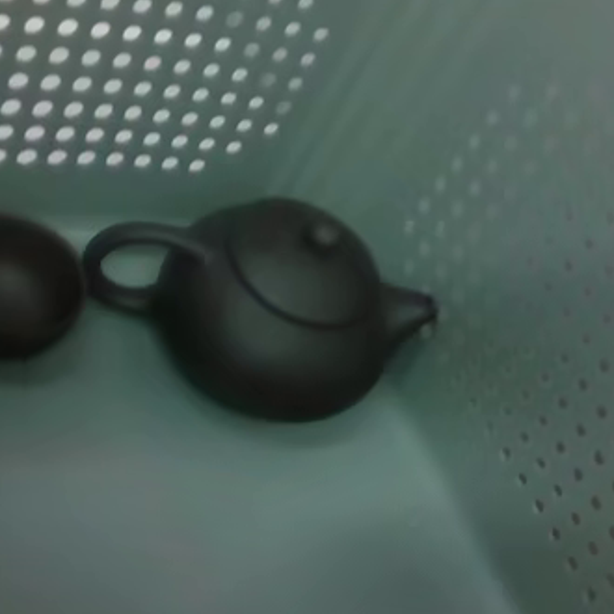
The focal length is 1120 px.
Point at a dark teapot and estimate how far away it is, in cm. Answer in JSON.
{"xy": [274, 315], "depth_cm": 35.3}
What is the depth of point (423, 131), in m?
0.37
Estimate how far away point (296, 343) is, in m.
0.35
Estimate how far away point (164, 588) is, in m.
0.33
